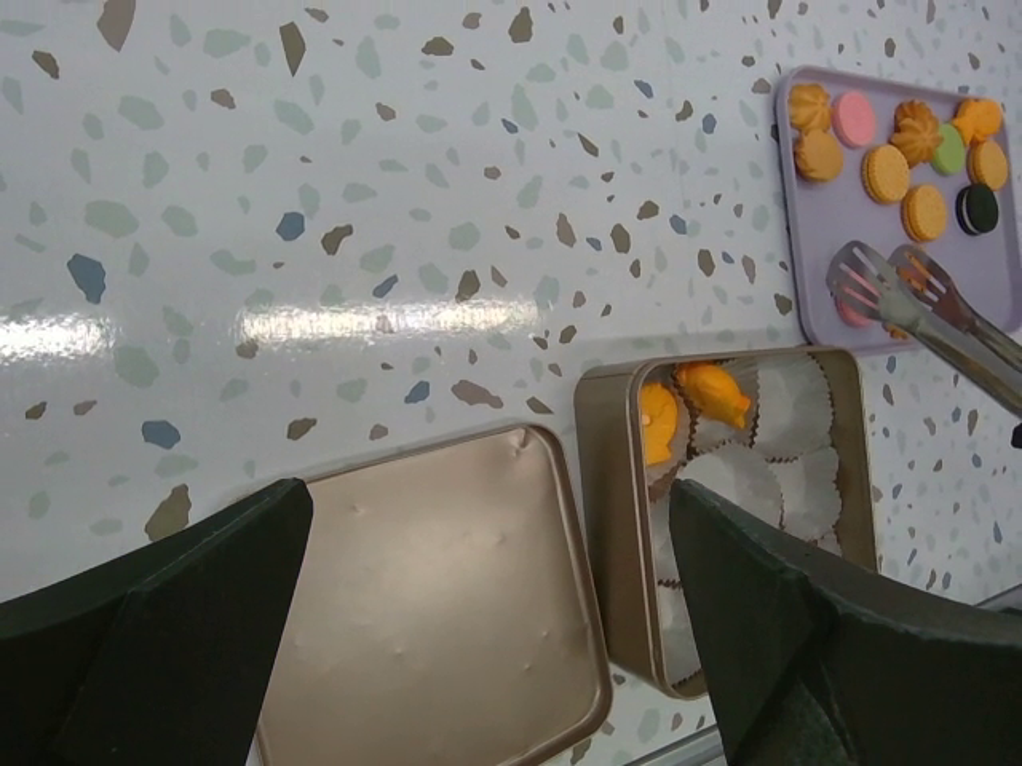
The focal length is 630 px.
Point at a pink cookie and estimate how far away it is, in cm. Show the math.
Position in the image: (853, 118)
Endpoints: (854, 91), (854, 147)
Apparent span = 147 - 91 = 56 px
Physical span ~ 4.5 cm
Distance = focal length * physical span / apparent span = 630 * 4.5 / 56 = 50.6 cm
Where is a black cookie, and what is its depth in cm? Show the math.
Position in the image: (978, 211)
Endpoints: (972, 186), (981, 233)
Apparent span = sqrt((981 - 972)**2 + (233 - 186)**2) = 48 px
Physical span ~ 4.3 cm
Distance = focal length * physical span / apparent span = 630 * 4.3 / 48 = 56.4 cm
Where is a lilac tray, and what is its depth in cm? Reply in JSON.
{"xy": [832, 214], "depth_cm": 48.0}
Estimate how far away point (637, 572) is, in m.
0.33
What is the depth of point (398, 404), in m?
0.32
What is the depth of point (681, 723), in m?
0.40
